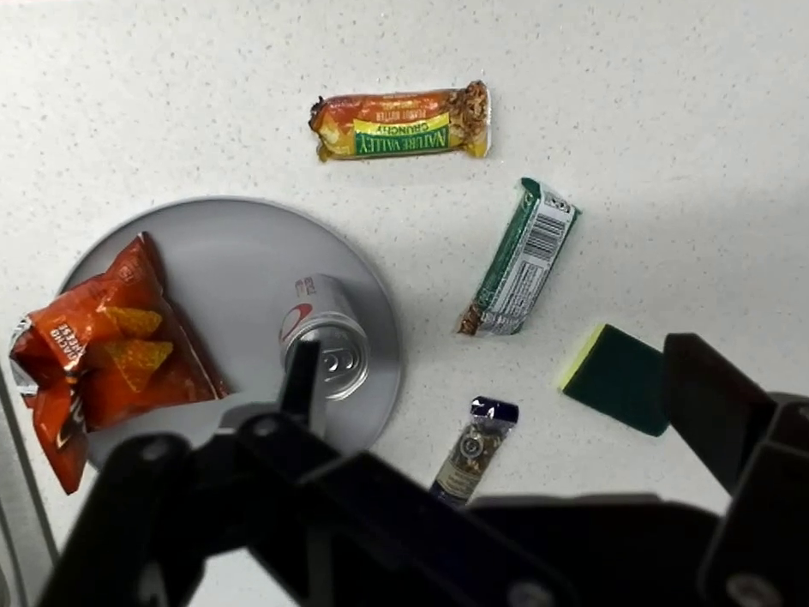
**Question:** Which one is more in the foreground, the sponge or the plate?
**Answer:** The nearer one is the plate.

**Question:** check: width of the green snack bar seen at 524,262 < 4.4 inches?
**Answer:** Yep.

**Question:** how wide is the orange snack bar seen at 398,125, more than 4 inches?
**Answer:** Nope.

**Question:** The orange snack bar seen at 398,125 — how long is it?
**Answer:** Around 5.0 inches long.

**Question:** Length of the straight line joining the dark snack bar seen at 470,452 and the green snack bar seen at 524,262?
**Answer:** Looks like 7.0 inches.

